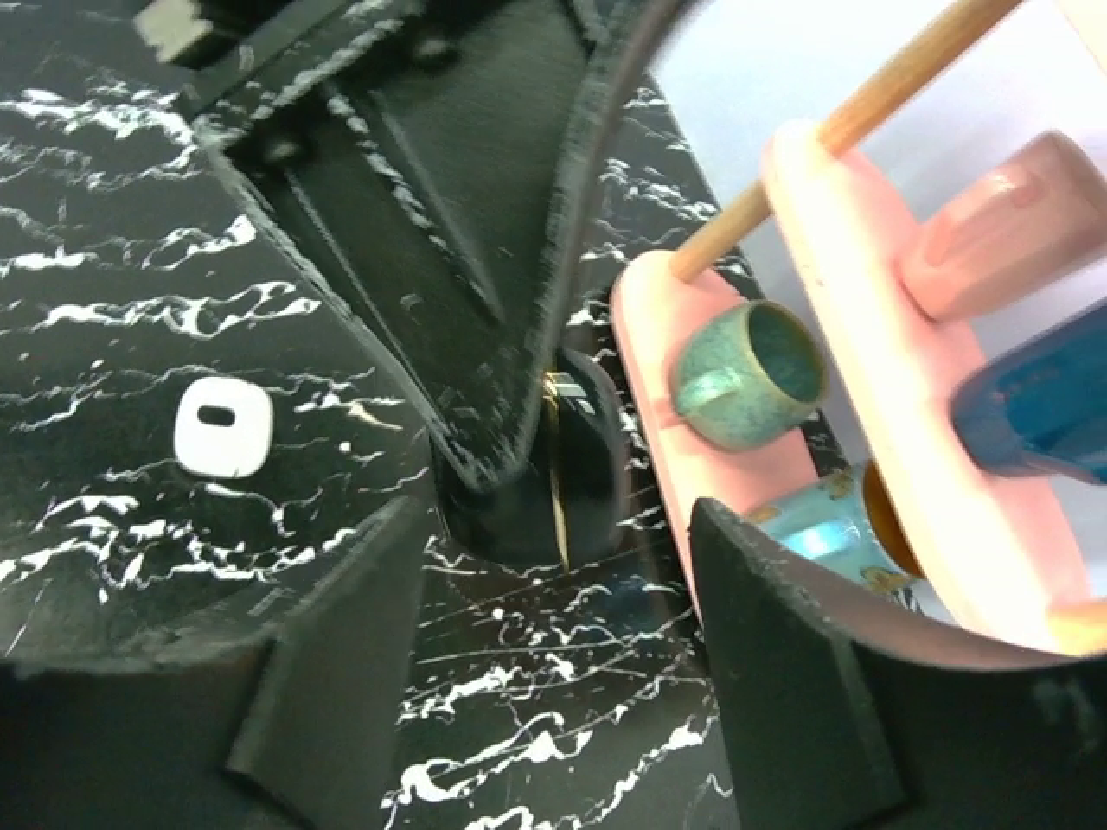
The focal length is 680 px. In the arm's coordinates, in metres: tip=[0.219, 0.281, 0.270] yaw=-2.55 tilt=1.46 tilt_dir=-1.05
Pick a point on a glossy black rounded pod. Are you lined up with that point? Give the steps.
Glossy black rounded pod: pixel (550, 514)
Going straight down, the gripper lands at: (552, 510)
Error right in the picture ~ 0.000 m
Error up in the picture ~ 0.000 m
Picture right, in the arm's axes = (cos(yaw), sin(yaw)) = (cos(-2.55), sin(-2.55)) = (-0.830, -0.558)
Picture up, in the arm's axes = (-sin(yaw), cos(yaw)) = (0.558, -0.830)
Move = error right * picture right + error up * picture up = 0.000 * (-0.830, -0.558) + 0.000 * (0.558, -0.830) = (0.000, 0.000) m
Goal = tip + move = (0.219, 0.281) + (0.000, 0.000) = (0.219, 0.281) m
Length of the move = sqrt(0.000**2 + 0.000**2) = 0.000 m
Lined up (within 0.02 m)? 0.000 < 0.02, so yes
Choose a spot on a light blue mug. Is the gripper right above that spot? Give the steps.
Light blue mug: pixel (748, 381)
Going straight down, the gripper lands at: (552, 510)
Error right in the picture ~ 0.243 m
Error up in the picture ~ 0.214 m
Picture right, in the arm's axes = (cos(yaw), sin(yaw)) = (cos(-2.55), sin(-2.55)) = (-0.830, -0.558)
Picture up, in the arm's axes = (-sin(yaw), cos(yaw)) = (0.558, -0.830)
Move = error right * picture right + error up * picture up = 0.243 * (-0.830, -0.558) + 0.214 * (0.558, -0.830) = (-0.082, -0.313) m
Goal = tip + move = (0.219, 0.281) + (-0.082, -0.313) = (0.137, -0.032) m
Length of the move = sqrt((-0.082)**2 + (-0.313)**2) = 0.324 m
Lined up (within 0.02 m)? 0.324 >= 0.02, so no
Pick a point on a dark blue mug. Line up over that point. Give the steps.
Dark blue mug: pixel (1028, 415)
Going straight down, the gripper lands at: (552, 510)
Error right in the picture ~ 0.316 m
Error up in the picture ~ 0.138 m
Picture right, in the arm's axes = (cos(yaw), sin(yaw)) = (cos(-2.55), sin(-2.55)) = (-0.830, -0.558)
Picture up, in the arm's axes = (-sin(yaw), cos(yaw)) = (0.558, -0.830)
Move = error right * picture right + error up * picture up = 0.316 * (-0.830, -0.558) + 0.138 * (0.558, -0.830) = (-0.185, -0.291) m
Goal = tip + move = (0.219, 0.281) + (-0.185, -0.291) = (0.034, -0.010) m
Length of the move = sqrt((-0.185)**2 + (-0.291)**2) = 0.345 m
Lined up to begin with (within 0.02 m)? 0.345 >= 0.02, so no
